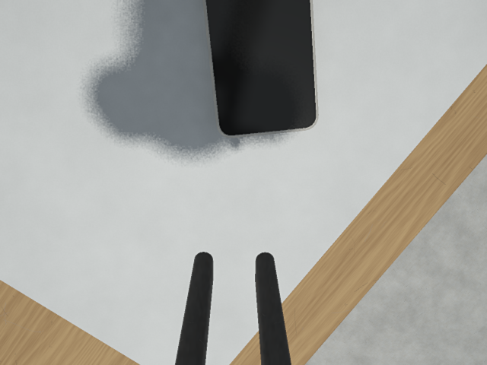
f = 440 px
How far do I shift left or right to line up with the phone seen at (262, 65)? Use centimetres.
1.8 centimetres to the right

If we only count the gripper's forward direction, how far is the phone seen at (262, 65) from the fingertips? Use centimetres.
approximately 13.8 centimetres

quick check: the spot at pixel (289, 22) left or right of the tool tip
right

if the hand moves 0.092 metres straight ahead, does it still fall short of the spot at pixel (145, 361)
yep

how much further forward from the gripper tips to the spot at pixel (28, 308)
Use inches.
approximately 5.0 inches

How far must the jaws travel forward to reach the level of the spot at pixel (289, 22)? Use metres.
approximately 0.141 metres

